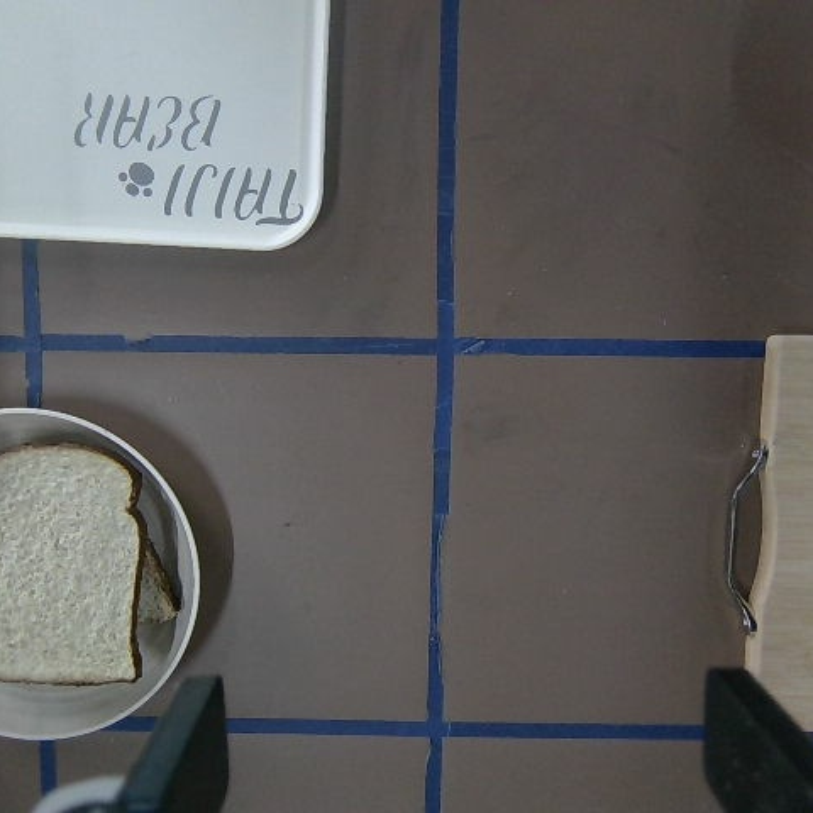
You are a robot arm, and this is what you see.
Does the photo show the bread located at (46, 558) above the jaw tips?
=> yes
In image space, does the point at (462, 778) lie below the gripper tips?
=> yes
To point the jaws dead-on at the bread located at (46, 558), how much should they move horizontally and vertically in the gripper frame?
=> left 213 millimeters / down 53 millimeters
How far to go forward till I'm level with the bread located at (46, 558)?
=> 277 millimeters
